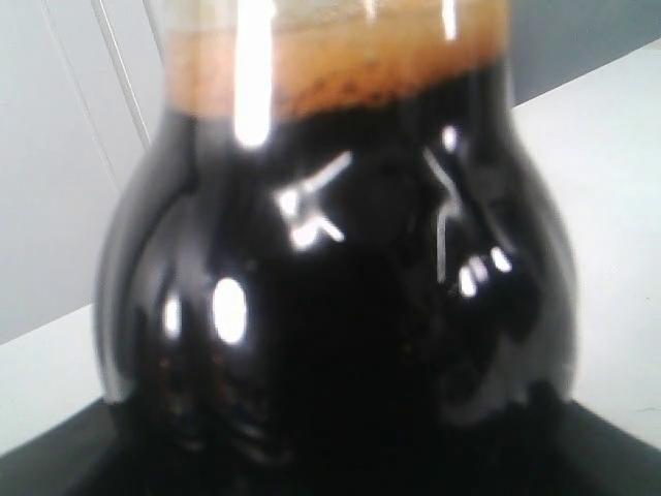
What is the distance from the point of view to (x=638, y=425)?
0.727 ft

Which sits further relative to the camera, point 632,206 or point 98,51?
point 98,51

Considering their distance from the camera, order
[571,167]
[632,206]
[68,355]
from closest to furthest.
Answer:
[68,355], [632,206], [571,167]

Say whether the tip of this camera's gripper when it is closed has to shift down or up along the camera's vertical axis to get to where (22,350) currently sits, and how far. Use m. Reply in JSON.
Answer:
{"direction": "down", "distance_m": 0.053}

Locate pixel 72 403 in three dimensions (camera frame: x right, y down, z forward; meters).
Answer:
(-0.145, 0.101, 0.292)

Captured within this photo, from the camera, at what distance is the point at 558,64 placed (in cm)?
103.0

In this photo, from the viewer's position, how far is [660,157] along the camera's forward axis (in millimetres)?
431

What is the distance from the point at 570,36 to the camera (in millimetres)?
1009

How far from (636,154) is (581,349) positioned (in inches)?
10.07

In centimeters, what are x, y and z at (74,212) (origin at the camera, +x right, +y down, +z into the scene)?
(-36.9, -1.9, 74.5)

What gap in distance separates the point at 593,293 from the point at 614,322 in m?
0.026

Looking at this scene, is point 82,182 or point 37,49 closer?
point 37,49

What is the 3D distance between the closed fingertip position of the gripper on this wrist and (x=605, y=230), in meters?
0.304

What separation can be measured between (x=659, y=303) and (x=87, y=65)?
70.0 centimetres

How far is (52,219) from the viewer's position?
0.731 metres

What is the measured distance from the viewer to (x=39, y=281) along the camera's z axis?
0.749 m

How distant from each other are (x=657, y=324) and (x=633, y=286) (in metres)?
0.035

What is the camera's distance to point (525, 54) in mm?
1016

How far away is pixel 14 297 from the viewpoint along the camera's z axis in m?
0.736

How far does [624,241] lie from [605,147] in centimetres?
16.0

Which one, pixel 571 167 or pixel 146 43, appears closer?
pixel 571 167

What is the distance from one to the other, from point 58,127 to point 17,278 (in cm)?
22.4

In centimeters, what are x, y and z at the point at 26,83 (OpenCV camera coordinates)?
(-38.7, -18.2, 65.9)

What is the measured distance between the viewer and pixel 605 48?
103.1 cm

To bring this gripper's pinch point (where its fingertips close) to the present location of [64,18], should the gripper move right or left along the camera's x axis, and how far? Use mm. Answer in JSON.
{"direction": "left", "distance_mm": 340}

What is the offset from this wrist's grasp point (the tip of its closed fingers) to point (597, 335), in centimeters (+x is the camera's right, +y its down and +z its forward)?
(14.1, 2.6, 15.2)

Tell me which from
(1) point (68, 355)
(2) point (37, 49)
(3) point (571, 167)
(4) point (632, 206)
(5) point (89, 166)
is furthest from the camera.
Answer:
(5) point (89, 166)
